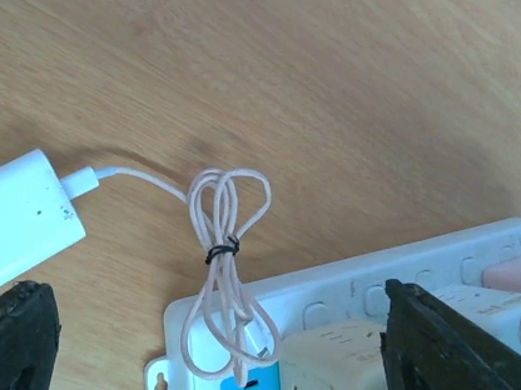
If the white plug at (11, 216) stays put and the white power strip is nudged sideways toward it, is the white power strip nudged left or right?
left

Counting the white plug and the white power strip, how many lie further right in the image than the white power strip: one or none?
none

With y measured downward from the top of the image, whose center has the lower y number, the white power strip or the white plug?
the white plug

